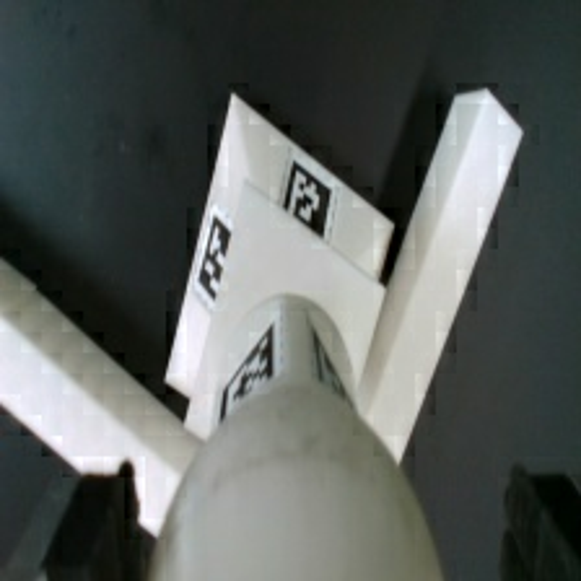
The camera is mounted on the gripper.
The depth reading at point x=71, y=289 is 20.3 cm.
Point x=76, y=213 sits 19.9 cm from the camera.
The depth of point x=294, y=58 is 19.8 cm.
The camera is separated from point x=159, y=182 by 20.0 cm.
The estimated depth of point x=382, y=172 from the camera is 20.7 cm.
